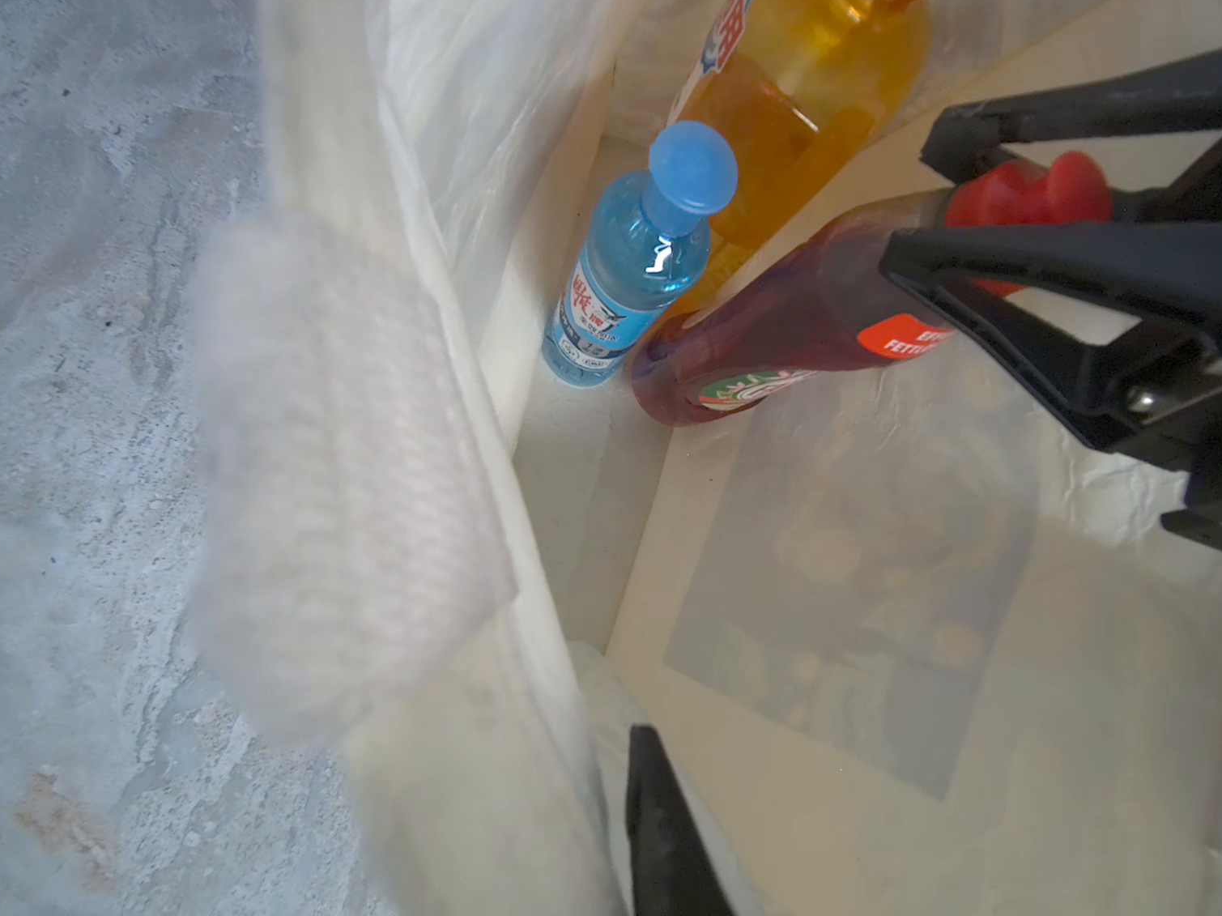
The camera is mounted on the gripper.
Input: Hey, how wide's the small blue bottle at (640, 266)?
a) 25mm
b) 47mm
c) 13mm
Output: b
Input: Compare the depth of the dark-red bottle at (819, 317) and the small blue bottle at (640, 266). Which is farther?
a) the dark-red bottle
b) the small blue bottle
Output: b
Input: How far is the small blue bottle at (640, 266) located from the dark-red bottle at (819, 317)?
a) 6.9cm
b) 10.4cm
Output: a
